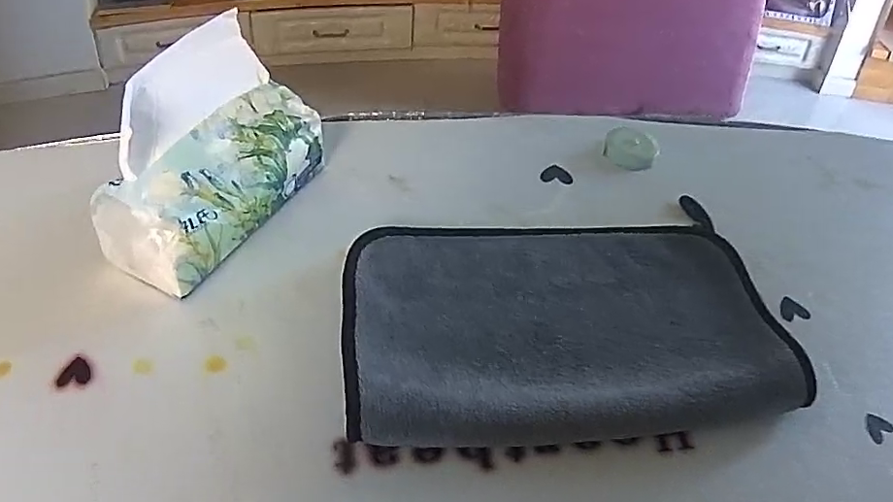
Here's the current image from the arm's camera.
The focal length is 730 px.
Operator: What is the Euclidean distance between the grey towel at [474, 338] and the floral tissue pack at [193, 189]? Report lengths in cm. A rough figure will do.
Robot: Roughly 21 centimeters.
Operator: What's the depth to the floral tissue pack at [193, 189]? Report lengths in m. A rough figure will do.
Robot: Roughly 0.44 meters.
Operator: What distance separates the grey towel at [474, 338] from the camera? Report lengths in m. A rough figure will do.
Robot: Roughly 0.46 meters.
